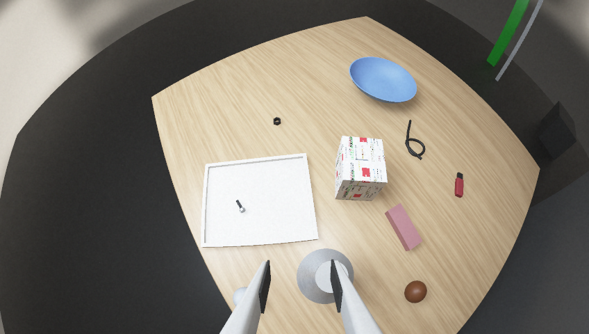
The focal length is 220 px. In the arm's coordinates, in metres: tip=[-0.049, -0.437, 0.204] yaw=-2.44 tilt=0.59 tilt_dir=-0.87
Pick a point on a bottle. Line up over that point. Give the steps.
Bottle: at (321, 275)
Where the gripper would land: (300, 272)
Offset right in the image ≈ 0.017 m
Offset up in the image ≈ -0.004 m
Image right, in the arm's axes = (cos(yaw), sin(yaw)) = (cos(-2.44), sin(-2.44)) = (-0.764, -0.645)
Image up, in the arm's axes = (-sin(yaw), cos(yaw)) = (0.645, -0.764)
Move = offset right * image right + offset up * image up = 0.017 * (-0.764, -0.645) + (-0.004) * (0.645, -0.764) = (-0.016, -0.008) m
Goal = tip + move = (-0.049, -0.437) + (-0.016, -0.008) = (-0.065, -0.445) m
Distance to move = sqrt((-0.016)^2 + (-0.008)^2) = 0.018 m
Lined up to begin with (within 0.02 m)? 0.018 < 0.02, so yes
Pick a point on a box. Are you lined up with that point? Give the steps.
Box: at (360, 169)
Where the gripper would land: (300, 272)
Offset right in the image ≈ 0.092 m
Offset up in the image ≈ 0.145 m
Image right, in the arm's axes = (cos(yaw), sin(yaw)) = (cos(-2.44), sin(-2.44)) = (-0.764, -0.645)
Image up, in the arm's axes = (-sin(yaw), cos(yaw)) = (0.645, -0.764)
Move = offset right * image right + offset up * image up = 0.092 * (-0.764, -0.645) + 0.145 * (0.645, -0.764) = (0.023, -0.170) m
Goal = tip + move = (-0.049, -0.437) + (0.023, -0.170) = (-0.026, -0.607) m
Distance to move = sqrt(0.023^2 + (-0.170)^2) = 0.172 m
Lined up (within 0.02 m)? 0.172 >= 0.02, so no
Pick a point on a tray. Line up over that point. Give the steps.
Tray: at (263, 200)
Where the gripper would land: (300, 272)
Offset right in the image ≈ -0.066 m
Offset up in the image ≈ 0.129 m
Image right, in the arm's axes = (cos(yaw), sin(yaw)) = (cos(-2.44), sin(-2.44)) = (-0.764, -0.645)
Image up, in the arm's axes = (-sin(yaw), cos(yaw)) = (0.645, -0.764)
Move = offset right * image right + offset up * image up = -0.066 * (-0.764, -0.645) + 0.129 * (0.645, -0.764) = (0.134, -0.056) m
Goal = tip + move = (-0.049, -0.437) + (0.134, -0.056) = (0.085, -0.493) m
Distance to move = sqrt(0.134^2 + (-0.056)^2) = 0.145 m
Lined up to begin with (within 0.02 m)? 0.145 >= 0.02, so no
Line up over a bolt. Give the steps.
Bolt: at (241, 208)
Where the gripper would land: (300, 272)
Offset right in the image ≈ -0.103 m
Offset up in the image ≈ 0.108 m
Image right, in the arm's axes = (cos(yaw), sin(yaw)) = (cos(-2.44), sin(-2.44)) = (-0.764, -0.645)
Image up, in the arm's axes = (-sin(yaw), cos(yaw)) = (0.645, -0.764)
Move = offset right * image right + offset up * image up = -0.103 * (-0.764, -0.645) + 0.108 * (0.645, -0.764) = (0.148, -0.016) m
Goal = tip + move = (-0.049, -0.437) + (0.148, -0.016) = (0.099, -0.453) m
Distance to move = sqrt(0.148^2 + (-0.016)^2) = 0.149 m
Lined up to begin with (within 0.02 m)? 0.149 >= 0.02, so no
